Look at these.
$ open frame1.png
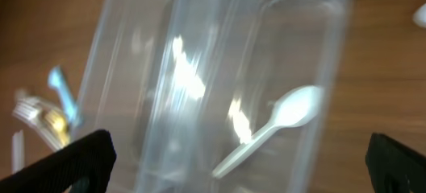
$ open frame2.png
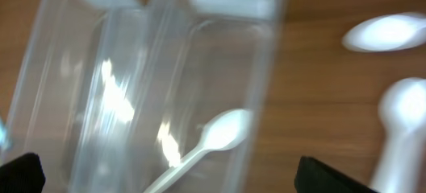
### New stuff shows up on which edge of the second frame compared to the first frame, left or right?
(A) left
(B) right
(B)

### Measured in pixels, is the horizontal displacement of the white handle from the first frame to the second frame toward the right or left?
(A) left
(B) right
(A)

